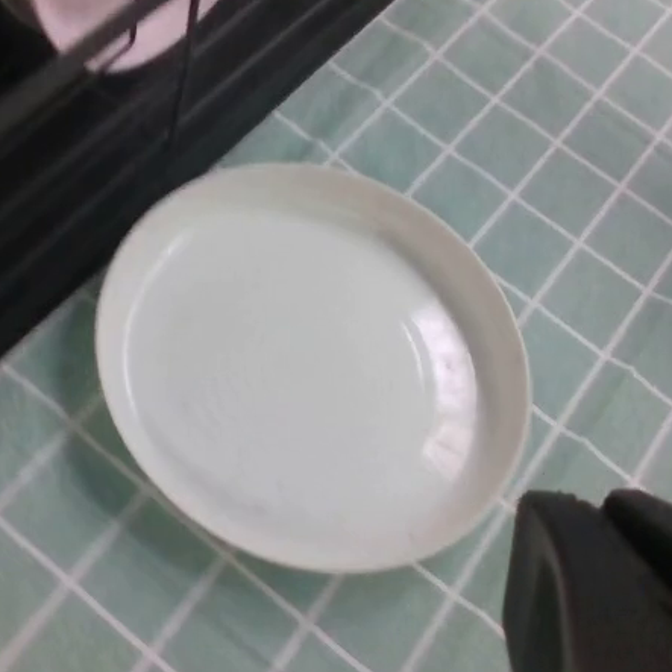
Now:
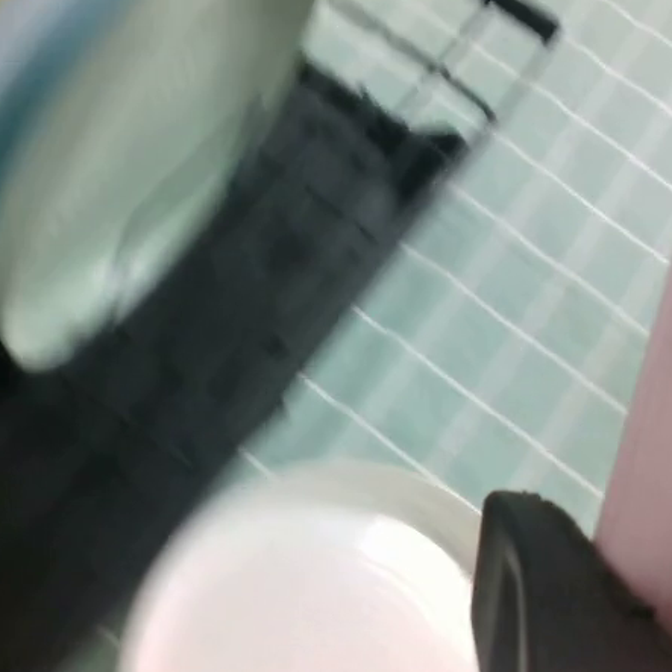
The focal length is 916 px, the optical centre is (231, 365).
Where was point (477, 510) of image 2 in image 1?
[432, 223]
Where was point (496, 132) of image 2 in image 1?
out of view
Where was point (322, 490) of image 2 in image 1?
[282, 186]
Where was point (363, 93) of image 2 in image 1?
out of view
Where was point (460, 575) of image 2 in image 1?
[408, 265]
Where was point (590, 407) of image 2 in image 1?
[552, 150]
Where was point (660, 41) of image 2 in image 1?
out of view
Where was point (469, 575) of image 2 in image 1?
[416, 265]
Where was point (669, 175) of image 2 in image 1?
out of view
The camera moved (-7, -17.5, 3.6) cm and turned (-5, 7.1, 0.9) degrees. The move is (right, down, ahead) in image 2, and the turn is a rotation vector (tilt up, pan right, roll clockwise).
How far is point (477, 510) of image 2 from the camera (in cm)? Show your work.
Same point in image 1: (432, 223)
Lens distortion: small
With the camera's turn undone = (432, 223) rotated by (5, -7.1, -0.9) degrees = (315, 141)
Shift in y = 141 − 510 = -369 px
Pixels from centre = 141 − 365 = -224 px
Depth = (focal length × move down − pixels from centre × move ahead) ÷ shift = (916 × (-17.5) − (-224) × 3.6) ÷ (-369) = (-16030 − (-806.4)) ÷ (-369) = -15223.6 ÷ (-369) = 41.3 cm
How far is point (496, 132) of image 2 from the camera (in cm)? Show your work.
Same point in image 1: out of view, so can't triangulate
Depth by eye ≈ 49.8 cm
